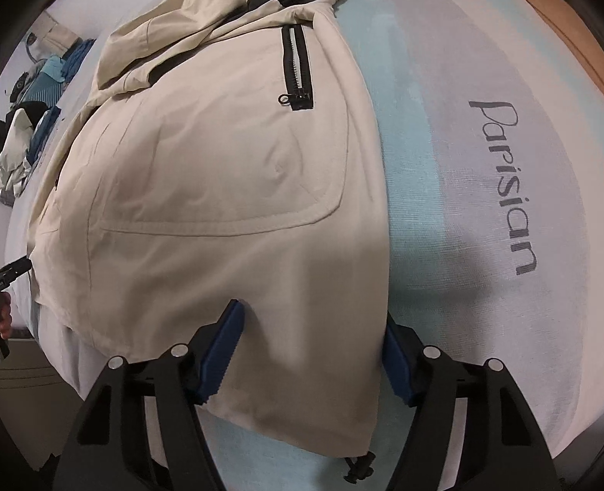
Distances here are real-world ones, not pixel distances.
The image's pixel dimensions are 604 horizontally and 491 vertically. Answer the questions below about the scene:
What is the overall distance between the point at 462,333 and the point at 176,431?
0.13 metres

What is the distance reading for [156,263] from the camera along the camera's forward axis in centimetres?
13.9

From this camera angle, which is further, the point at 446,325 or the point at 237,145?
the point at 237,145

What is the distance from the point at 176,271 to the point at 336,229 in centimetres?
10.1

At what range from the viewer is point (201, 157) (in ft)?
0.48

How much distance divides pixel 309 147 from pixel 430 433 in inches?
5.69

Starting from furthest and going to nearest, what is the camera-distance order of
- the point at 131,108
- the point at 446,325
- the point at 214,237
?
1. the point at 131,108
2. the point at 214,237
3. the point at 446,325

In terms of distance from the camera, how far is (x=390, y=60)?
5.46 inches

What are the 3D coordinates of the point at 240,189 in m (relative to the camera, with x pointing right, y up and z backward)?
(-0.036, 0.033, -0.134)

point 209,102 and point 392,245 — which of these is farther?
point 209,102

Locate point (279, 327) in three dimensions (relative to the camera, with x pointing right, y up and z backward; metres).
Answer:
(-0.011, -0.041, -0.113)

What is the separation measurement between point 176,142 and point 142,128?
0.07 meters

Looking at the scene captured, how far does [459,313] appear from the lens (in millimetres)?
98

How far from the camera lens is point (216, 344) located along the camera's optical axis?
82 mm

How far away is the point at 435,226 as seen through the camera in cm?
11.0

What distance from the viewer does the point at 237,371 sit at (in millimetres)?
114

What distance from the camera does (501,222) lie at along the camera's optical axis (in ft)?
0.33

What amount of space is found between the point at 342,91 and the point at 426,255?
0.12 m

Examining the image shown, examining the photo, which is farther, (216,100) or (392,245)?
(216,100)

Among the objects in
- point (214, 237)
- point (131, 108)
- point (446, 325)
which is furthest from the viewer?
point (131, 108)

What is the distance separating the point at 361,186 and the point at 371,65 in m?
0.12

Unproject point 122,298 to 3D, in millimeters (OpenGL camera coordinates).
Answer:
(-140, -40, -140)

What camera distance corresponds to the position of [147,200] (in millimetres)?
150
